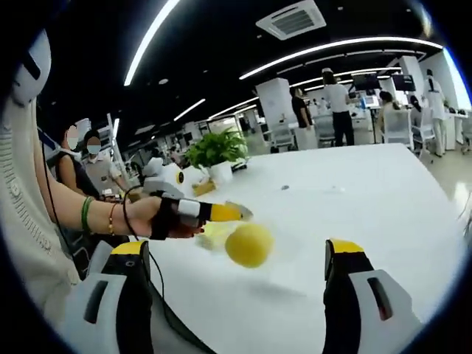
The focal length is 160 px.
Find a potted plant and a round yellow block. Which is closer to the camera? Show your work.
Potted plant: pixel (218, 149), depth ≈ 89.3 cm
Round yellow block: pixel (248, 246), depth ≈ 21.8 cm
Comparison: 21.8 < 89.3
Answer: round yellow block
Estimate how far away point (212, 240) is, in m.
0.415
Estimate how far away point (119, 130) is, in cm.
416.9
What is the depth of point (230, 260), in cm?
35.5
